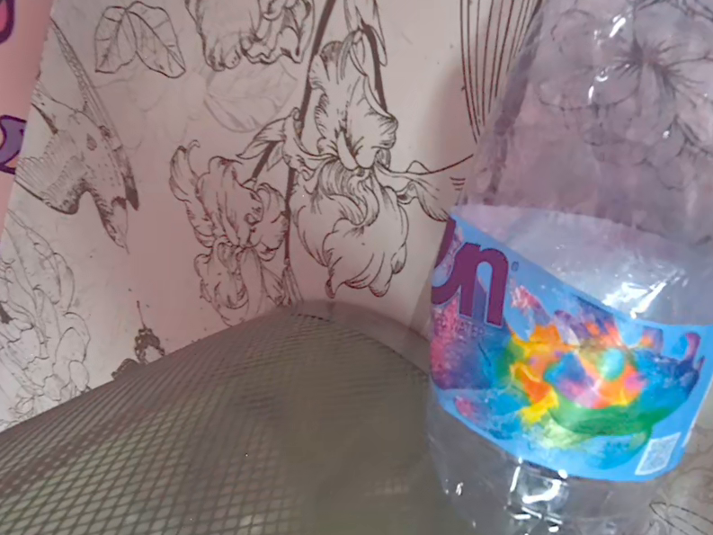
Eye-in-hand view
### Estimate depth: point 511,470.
Roughly 0.164 m.

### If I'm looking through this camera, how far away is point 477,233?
The depth is 0.164 m.

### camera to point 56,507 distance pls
Approximately 0.163 m.

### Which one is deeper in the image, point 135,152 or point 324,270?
Point 135,152 is further away.

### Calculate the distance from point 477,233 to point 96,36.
roughly 0.244 m

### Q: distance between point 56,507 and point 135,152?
Roughly 0.204 m in a straight line.

